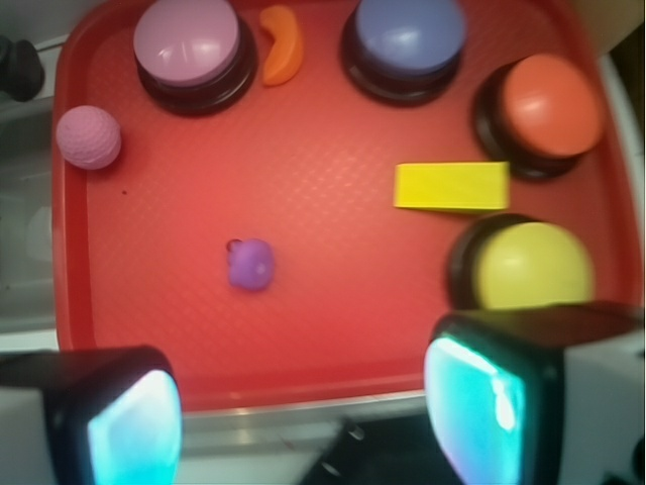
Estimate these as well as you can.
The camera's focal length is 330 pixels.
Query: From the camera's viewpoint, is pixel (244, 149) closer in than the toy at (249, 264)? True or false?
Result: False.
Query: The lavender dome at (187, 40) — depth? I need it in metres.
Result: Somewhere near 0.205 m.
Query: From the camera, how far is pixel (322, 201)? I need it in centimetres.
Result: The depth is 22.8 cm.
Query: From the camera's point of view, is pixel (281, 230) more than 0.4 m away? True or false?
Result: False.
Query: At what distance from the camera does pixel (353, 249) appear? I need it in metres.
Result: The camera is 0.224 m from pixel (353, 249).
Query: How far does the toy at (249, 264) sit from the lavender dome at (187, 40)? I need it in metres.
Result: Somewhere around 0.148 m.
